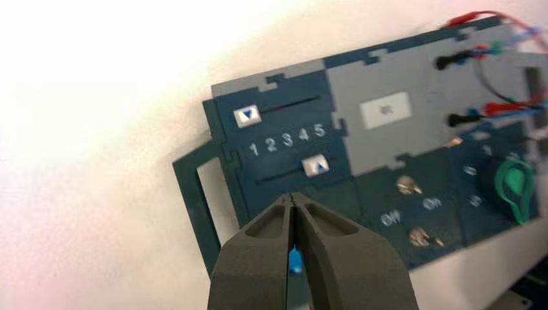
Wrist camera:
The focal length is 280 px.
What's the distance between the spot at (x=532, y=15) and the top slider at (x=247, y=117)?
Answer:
0.448 m.
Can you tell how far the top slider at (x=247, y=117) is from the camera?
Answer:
0.219 m.
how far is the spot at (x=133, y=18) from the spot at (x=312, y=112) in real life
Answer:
0.216 m.
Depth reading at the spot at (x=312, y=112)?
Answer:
0.244 m.
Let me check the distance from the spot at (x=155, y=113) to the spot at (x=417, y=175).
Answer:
0.275 m.
